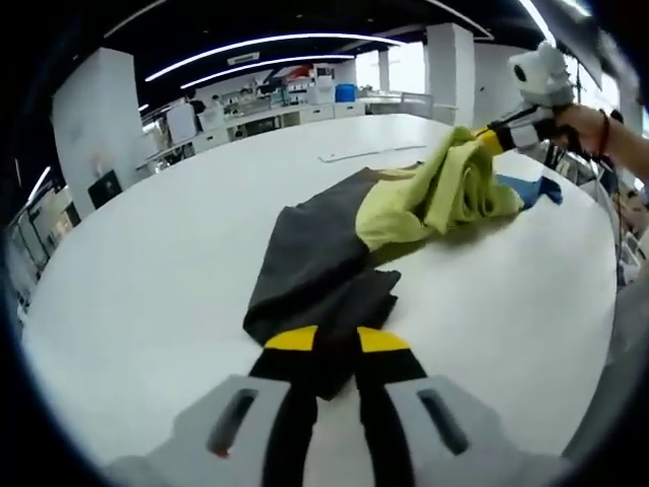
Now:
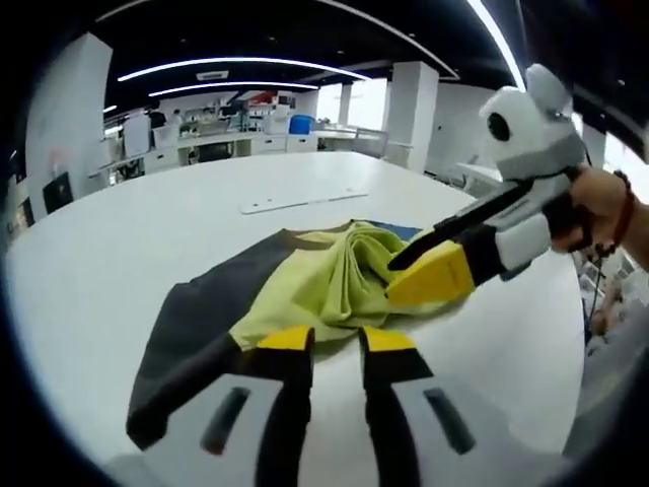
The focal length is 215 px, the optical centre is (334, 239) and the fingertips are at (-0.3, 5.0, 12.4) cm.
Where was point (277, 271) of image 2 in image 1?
[369, 194]
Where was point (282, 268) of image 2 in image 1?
[373, 192]
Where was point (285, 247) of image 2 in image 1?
[369, 179]
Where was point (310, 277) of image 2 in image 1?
[407, 191]
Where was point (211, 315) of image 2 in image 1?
[327, 224]
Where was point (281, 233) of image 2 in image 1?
[364, 171]
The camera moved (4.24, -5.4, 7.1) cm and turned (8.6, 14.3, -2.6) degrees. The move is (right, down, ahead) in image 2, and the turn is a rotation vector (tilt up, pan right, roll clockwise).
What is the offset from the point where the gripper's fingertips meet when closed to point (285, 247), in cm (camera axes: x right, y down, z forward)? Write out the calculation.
Match in image 1: (369, 179)
Lens distortion: too large to triangulate
Depth by eye ≈ 27.4 cm
Right of the camera = (x - centre x) * depth / focal length = (285 - 334) * 27.4 / 215 = -6.2 cm
Down from the camera = (y - centre y) * depth / focal length = (247 - 239) * 27.4 / 215 = 1.0 cm
Offset = (right, down, depth) - fingertips = (-6.2, 1.0, 27.4) - (-0.3, 5.0, 12.4) = (-5.9, -4.0, 15.0) cm
Would the fingertips close on that exact spot? no
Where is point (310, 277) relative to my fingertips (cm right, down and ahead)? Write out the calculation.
Match in image 1: (407, 191)
Lens distortion: too large to triangulate
Depth by eye ≈ 17.0 cm
Right of the camera = (x - centre x) * depth / focal length = (310 - 334) * 17.0 / 215 = -1.9 cm
Down from the camera = (y - centre y) * depth / focal length = (277 - 239) * 17.0 / 215 = 3.0 cm
Offset = (right, down, depth) - fingertips = (-1.9, 3.0, 17.0) - (-0.3, 5.0, 12.4) = (-1.6, -2.0, 4.6) cm
Would the fingertips close on that exact spot? no
